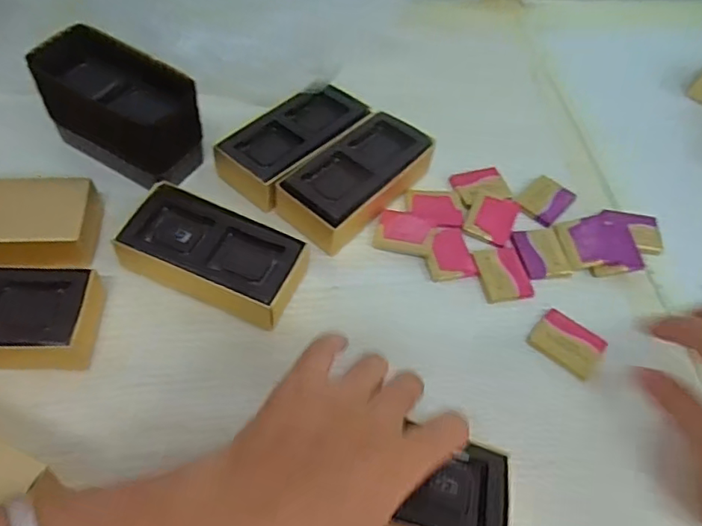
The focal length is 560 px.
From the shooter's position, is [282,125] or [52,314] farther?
[282,125]

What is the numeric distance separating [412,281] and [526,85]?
0.808 feet

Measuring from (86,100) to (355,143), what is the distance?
19.1cm

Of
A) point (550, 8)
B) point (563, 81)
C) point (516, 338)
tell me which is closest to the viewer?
point (516, 338)

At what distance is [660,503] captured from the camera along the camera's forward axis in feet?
1.031

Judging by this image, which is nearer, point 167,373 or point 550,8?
point 167,373

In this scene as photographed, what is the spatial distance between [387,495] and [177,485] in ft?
0.284

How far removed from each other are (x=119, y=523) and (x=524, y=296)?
28.3 cm

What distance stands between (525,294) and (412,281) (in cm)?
7.5

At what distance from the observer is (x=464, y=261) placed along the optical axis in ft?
1.285

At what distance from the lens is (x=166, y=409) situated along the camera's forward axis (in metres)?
0.317

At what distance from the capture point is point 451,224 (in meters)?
0.408

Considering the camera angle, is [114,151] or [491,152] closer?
[114,151]

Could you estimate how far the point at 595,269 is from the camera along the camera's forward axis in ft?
1.310

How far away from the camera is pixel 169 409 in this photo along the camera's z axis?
1.041ft

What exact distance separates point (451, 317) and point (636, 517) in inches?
5.68

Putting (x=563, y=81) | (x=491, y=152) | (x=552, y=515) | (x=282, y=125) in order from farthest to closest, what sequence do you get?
(x=563, y=81)
(x=491, y=152)
(x=282, y=125)
(x=552, y=515)

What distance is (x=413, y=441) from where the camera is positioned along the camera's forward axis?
0.808 feet

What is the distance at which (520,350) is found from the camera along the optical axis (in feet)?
1.182

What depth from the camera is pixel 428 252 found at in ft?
1.286

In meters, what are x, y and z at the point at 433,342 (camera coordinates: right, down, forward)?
(0.052, 0.050, 0.360)

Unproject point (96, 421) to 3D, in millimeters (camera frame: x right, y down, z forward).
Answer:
(-142, 89, 304)

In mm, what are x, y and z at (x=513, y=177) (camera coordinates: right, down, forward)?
(127, -67, 453)
